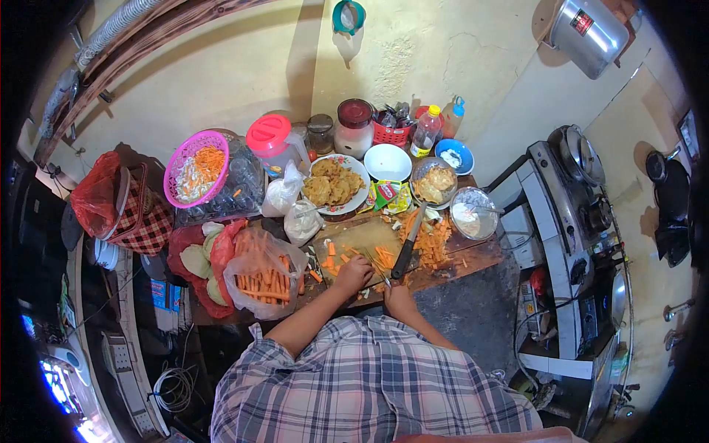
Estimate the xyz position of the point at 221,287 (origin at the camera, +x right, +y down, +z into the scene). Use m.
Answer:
(-0.412, 0.215, 0.570)

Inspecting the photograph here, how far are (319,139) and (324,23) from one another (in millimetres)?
396

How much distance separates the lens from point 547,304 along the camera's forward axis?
1.084 meters

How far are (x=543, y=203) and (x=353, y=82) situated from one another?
1278 millimetres

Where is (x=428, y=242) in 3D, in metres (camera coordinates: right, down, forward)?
(0.212, 0.081, 0.671)

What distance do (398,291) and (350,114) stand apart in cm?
51.0

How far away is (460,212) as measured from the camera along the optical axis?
28.40 inches

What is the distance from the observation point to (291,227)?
0.604m

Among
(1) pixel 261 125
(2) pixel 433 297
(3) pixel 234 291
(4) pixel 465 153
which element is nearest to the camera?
(3) pixel 234 291

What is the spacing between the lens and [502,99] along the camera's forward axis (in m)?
0.738

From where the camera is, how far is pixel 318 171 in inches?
27.29

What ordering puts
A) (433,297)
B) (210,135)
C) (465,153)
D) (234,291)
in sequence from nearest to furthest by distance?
(234,291) → (210,135) → (465,153) → (433,297)

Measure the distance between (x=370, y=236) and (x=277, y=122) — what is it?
425 mm

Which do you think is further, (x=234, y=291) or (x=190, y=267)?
(x=190, y=267)

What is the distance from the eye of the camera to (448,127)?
756 millimetres

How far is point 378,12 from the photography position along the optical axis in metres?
0.389

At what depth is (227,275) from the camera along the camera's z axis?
0.489 metres

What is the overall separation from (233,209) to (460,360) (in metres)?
0.780

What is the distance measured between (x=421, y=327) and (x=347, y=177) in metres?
0.475

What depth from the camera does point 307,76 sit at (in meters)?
0.559

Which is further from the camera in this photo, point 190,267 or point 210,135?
point 210,135

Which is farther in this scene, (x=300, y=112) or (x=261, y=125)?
(x=300, y=112)

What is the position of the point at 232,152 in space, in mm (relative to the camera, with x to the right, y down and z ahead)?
(-415, -210, 645)
